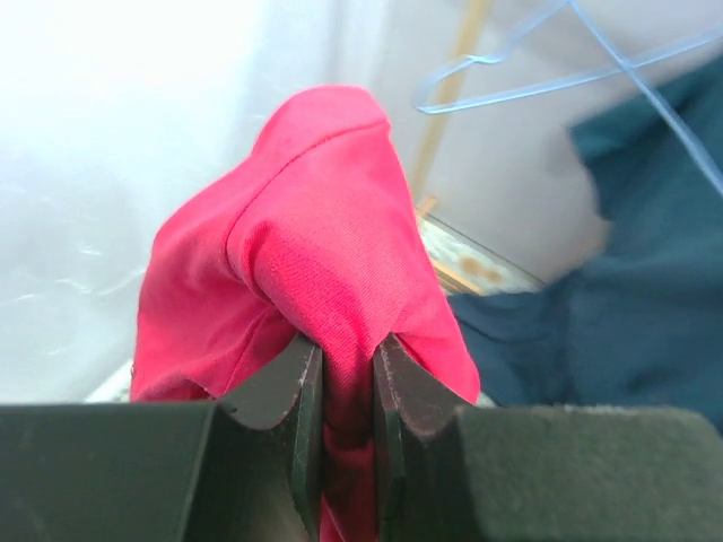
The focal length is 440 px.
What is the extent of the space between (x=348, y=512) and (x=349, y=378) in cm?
3.7

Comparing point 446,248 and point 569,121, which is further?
point 446,248

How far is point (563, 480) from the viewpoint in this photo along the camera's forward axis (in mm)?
30

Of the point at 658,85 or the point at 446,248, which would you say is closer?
the point at 658,85

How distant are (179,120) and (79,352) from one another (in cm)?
26.2

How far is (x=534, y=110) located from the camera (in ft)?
1.965

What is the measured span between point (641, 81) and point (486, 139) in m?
0.206

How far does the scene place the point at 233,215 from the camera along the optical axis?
5.48 inches

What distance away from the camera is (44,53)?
272mm

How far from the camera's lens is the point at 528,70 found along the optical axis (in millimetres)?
573

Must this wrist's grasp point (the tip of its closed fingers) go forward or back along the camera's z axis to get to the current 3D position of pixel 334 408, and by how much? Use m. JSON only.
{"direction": "back", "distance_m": 0.034}

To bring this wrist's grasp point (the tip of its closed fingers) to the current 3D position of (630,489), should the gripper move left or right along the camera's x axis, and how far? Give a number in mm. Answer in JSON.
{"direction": "right", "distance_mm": 20}

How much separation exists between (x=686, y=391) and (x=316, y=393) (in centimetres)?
40.9

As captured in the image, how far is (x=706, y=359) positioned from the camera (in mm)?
357

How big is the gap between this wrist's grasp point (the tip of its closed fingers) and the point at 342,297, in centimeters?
3.4

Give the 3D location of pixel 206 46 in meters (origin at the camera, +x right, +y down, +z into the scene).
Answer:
(-0.125, -0.195, 0.375)

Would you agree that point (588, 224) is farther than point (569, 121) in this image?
Yes

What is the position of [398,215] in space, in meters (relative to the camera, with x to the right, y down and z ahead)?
(0.015, -0.020, 0.149)

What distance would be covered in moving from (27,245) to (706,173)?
23.52 inches

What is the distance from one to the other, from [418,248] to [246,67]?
14.22 inches

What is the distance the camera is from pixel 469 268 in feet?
2.416

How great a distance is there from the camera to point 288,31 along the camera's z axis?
45.4cm

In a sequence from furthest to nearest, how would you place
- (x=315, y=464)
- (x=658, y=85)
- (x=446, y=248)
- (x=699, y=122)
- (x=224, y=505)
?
(x=446, y=248)
(x=658, y=85)
(x=699, y=122)
(x=315, y=464)
(x=224, y=505)

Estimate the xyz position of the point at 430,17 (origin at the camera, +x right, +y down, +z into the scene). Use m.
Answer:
(0.106, -0.348, 0.594)

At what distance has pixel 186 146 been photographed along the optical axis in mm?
424

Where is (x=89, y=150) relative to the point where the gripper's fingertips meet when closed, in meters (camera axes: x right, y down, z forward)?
(-0.201, -0.114, 0.188)

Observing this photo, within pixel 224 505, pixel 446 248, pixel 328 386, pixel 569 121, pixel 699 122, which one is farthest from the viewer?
pixel 446 248
